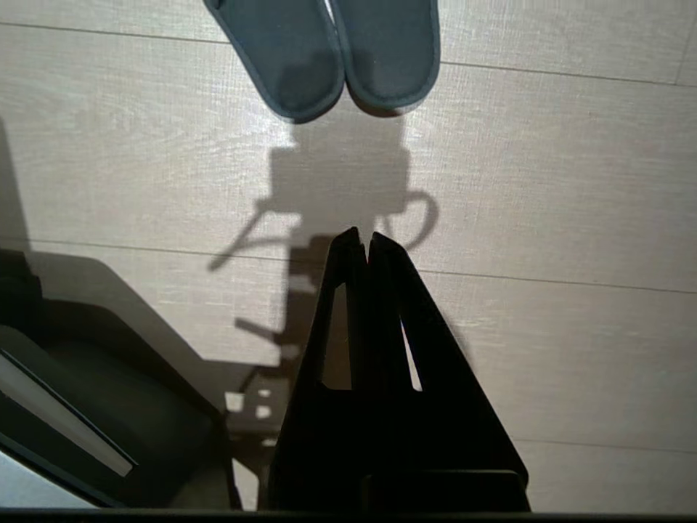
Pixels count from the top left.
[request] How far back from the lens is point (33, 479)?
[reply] 25.6 centimeters
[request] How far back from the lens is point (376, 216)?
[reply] 46.3 centimeters
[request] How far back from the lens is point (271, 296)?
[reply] 48.5 centimeters
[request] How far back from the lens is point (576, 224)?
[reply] 47.6 centimeters
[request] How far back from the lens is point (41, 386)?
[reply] 29.4 centimeters
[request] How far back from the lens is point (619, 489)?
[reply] 58.5 centimeters
